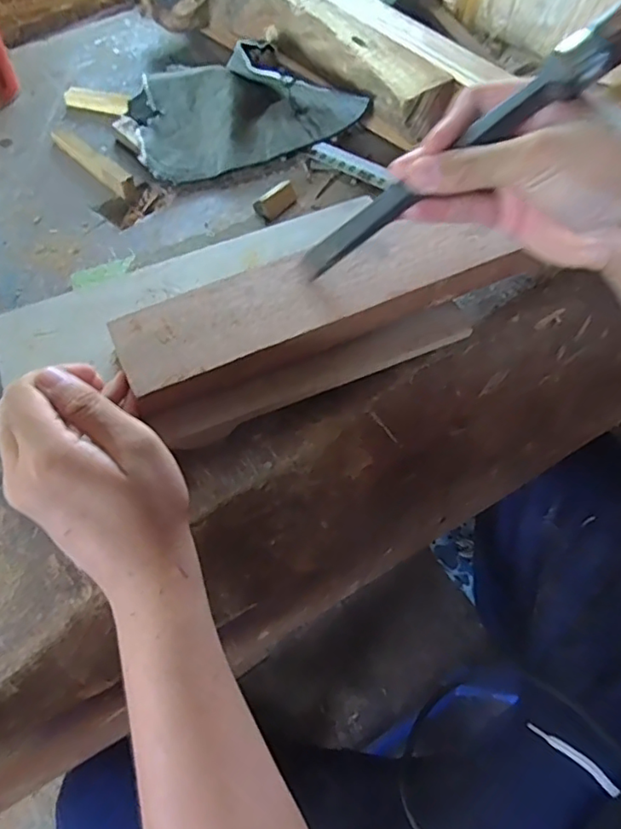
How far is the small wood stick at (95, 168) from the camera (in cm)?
51.8
